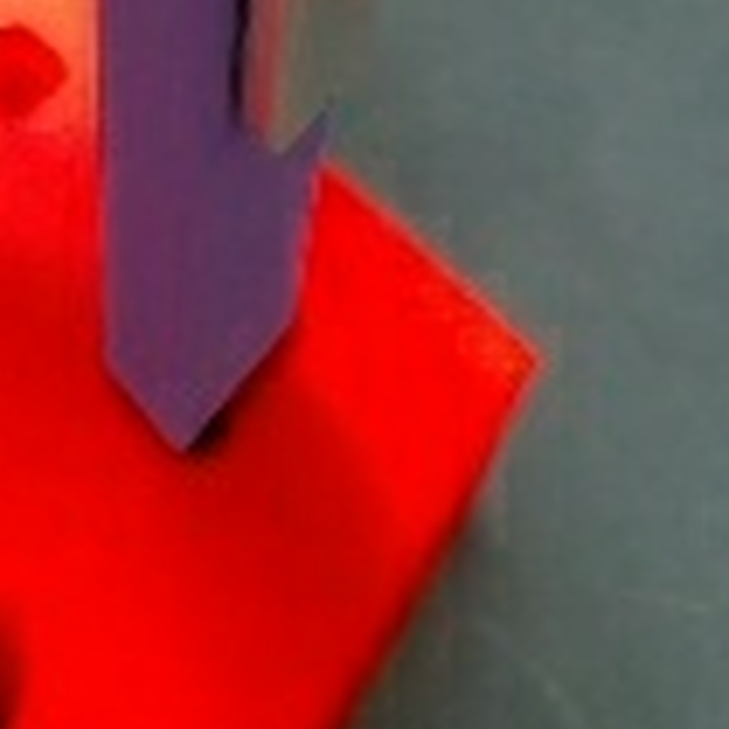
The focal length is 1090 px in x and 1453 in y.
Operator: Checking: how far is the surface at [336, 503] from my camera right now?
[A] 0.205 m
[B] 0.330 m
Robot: A
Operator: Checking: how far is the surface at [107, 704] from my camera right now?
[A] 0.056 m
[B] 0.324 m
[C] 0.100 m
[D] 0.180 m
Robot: D
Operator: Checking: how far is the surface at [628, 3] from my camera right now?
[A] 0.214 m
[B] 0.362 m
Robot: B
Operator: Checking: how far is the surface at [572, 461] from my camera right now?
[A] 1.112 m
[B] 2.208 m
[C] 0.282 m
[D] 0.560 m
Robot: C
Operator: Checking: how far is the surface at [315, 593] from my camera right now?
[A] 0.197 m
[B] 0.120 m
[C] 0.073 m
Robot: A
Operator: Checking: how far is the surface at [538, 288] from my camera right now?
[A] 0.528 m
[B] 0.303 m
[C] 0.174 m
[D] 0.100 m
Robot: B
